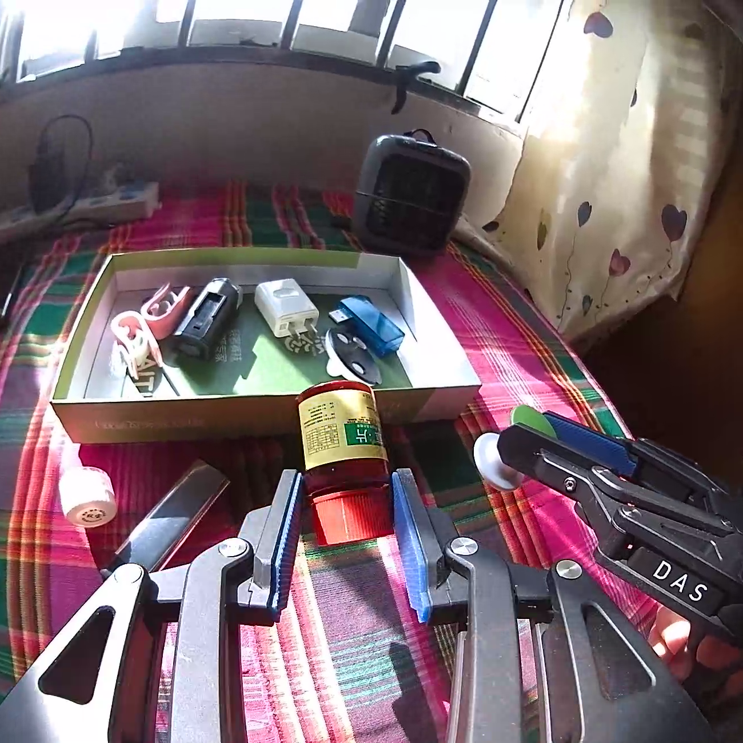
### What does the yellow-green label at x=340, y=424 measure across?
0.027 meters

### 0.04 meters: is the red bottle at x=346, y=468 wider than that?
no

### How much distance separates the camera from the green-rimmed box at x=242, y=408?
0.162 meters

### Estimate the white adapter at x=283, y=303's real width, not how big it looks in the image.
0.033 meters

### Estimate the camera's range to the white adapter at x=283, y=303.
0.231 meters

